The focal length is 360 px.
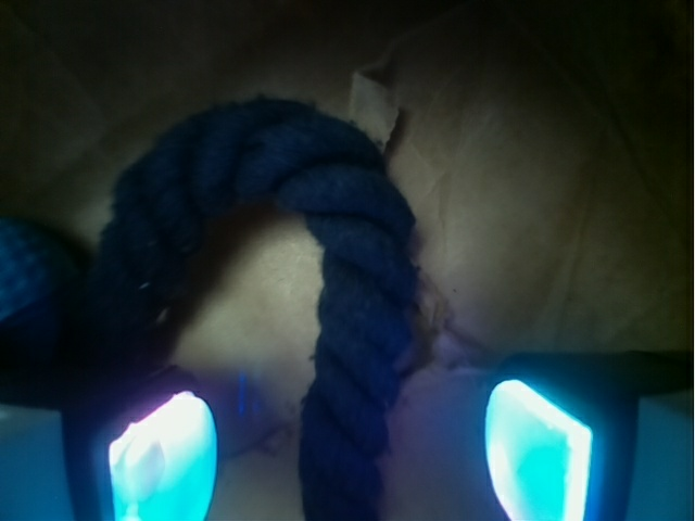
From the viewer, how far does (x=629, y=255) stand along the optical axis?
7.0 cm

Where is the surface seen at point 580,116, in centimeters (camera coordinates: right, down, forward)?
(5.3, -3.1, 7.1)

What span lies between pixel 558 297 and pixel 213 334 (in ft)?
0.255

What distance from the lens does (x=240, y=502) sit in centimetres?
8.2

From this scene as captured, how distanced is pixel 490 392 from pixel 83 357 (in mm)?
84

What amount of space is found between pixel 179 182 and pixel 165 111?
0.087ft

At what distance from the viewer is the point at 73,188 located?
0.085 m

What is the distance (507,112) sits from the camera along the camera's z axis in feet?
0.246

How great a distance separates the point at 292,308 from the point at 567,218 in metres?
0.063

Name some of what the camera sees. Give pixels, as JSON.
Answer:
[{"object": "blue rope", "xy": [354, 271]}]

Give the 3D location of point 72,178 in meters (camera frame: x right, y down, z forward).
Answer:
(-0.063, -0.021, 0.084)

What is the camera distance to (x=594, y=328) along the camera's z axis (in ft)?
0.233

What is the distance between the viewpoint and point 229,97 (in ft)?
0.270

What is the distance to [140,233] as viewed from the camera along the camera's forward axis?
0.068 meters

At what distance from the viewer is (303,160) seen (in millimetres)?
65
